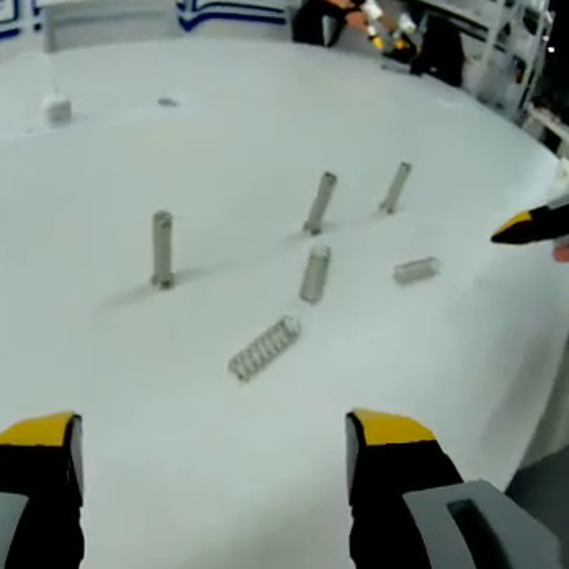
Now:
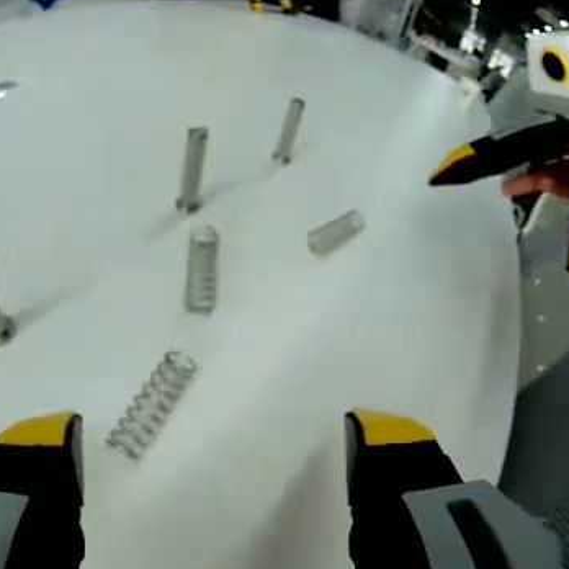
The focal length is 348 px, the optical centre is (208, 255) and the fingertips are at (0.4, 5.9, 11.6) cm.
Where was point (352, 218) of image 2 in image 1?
[431, 263]
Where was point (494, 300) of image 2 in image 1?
[532, 346]
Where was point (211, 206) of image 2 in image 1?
[329, 233]
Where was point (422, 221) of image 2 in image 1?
[489, 274]
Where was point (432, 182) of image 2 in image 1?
[493, 239]
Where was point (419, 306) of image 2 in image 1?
[468, 337]
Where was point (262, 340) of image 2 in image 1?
[347, 330]
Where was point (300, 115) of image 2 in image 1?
[406, 176]
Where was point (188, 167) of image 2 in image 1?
[318, 202]
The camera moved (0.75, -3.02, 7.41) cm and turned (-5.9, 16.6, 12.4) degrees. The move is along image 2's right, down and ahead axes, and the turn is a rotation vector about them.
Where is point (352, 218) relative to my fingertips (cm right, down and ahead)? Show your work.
Match in image 1: (431, 263)
Lens distortion: too large to triangulate
Depth by eye ≈ 23.1 cm
Right of the camera ≈ 10.2 cm
Down from the camera ≈ -2.6 cm
From the fingertips = (right, down, depth) − fingertips = (10.2, -2.6, 23.1) − (0.4, 5.9, 11.6) = (9.8, -8.5, 11.5) cm
Between the fingers? no
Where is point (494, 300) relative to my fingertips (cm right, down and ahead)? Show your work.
Match in image 1: (532, 346)
Lens distortion: too large to triangulate
Depth by eye ≈ 21.8 cm
Right of the camera ≈ 24.1 cm
Down from the camera ≈ 3.8 cm
From the fingertips = (right, down, depth) − fingertips = (24.1, 3.8, 21.8) − (0.4, 5.9, 11.6) = (23.7, -2.1, 10.2) cm
Between the fingers? no
